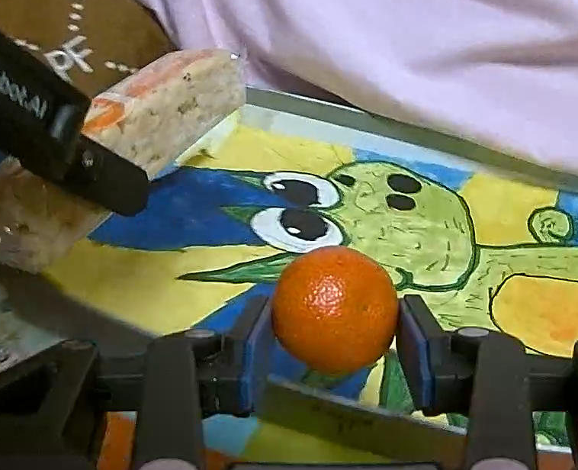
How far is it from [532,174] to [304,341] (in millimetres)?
312

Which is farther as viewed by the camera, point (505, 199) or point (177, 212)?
point (505, 199)

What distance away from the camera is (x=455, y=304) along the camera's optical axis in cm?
29.4

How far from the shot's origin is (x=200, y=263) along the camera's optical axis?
30.2cm

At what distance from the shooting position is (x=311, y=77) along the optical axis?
404 millimetres

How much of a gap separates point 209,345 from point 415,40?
0.34 metres

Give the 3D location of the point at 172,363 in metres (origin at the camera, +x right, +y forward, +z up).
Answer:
(-0.019, 0.088, -0.021)

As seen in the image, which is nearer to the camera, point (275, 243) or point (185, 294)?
point (185, 294)

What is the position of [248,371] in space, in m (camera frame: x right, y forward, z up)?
(-0.008, 0.102, -0.025)

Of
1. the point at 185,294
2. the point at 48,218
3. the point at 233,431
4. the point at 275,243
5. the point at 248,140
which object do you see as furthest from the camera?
the point at 248,140

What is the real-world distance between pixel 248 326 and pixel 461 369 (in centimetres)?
4.4

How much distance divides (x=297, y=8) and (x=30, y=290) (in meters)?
0.27

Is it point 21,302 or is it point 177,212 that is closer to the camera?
point 21,302

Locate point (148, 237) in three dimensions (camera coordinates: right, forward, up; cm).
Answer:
(-7.9, 31.2, -0.2)

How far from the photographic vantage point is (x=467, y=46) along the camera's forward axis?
1.211 feet

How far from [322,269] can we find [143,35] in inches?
12.00

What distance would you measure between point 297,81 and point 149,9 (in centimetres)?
13.7

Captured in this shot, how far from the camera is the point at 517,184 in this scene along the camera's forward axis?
1.264 ft

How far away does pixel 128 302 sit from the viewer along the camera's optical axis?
0.883ft

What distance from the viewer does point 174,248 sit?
1.016ft

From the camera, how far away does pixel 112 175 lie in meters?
0.15

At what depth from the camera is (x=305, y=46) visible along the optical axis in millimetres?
392

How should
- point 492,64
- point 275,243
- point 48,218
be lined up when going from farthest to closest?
point 492,64 → point 275,243 → point 48,218
